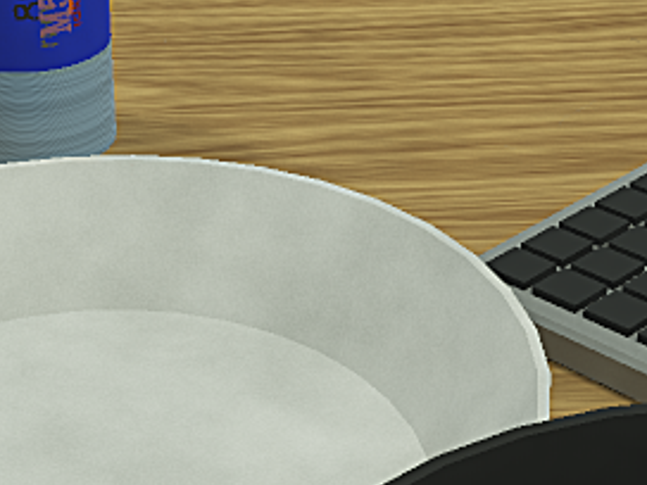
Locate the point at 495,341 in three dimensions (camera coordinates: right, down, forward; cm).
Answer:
(4.6, 2.7, 49.9)

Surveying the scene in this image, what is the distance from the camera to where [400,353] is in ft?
1.748

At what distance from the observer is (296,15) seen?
79.8cm

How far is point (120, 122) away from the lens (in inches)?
27.73

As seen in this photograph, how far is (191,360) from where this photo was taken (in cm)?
54.9

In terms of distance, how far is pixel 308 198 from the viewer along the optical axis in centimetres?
56.1

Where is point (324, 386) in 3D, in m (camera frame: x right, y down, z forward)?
(0.000, 0.042, 0.538)

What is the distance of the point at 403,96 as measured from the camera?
0.725 metres

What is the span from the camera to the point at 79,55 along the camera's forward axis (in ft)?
2.145

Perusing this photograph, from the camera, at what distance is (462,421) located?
0.498 metres
